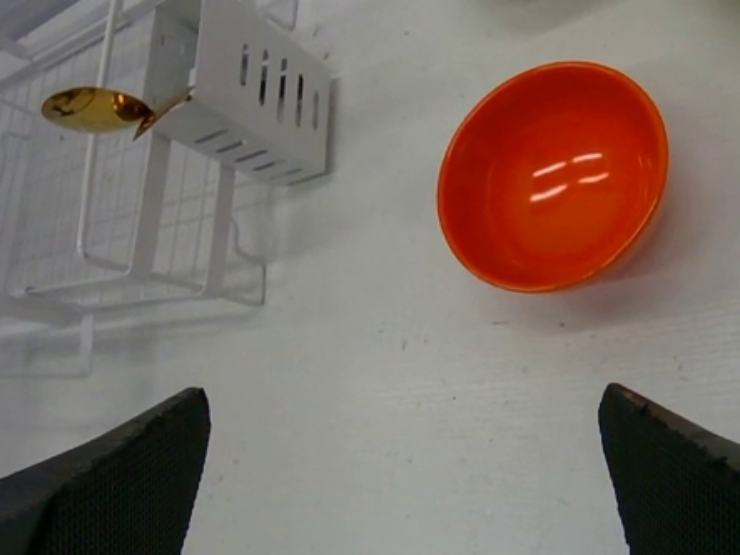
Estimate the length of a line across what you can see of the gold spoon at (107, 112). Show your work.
Actual size ≈ 5.7 cm
Edges: (42, 111), (164, 113)
Size in pixels = √((164 − 42)² + (113 − 111)²) = 122 px
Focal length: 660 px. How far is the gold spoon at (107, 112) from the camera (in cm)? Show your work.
Depth = focal length × actual size / size in pixels = 660 × 5.7 / 122 = 30.8 cm
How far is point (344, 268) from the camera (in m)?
0.428
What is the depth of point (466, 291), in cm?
37.4
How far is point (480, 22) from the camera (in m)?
0.408
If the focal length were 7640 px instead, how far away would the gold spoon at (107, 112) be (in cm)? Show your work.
Depth = focal length × actual size / size in pixels = 7640 × 5.7 / 122 = 357.0 cm
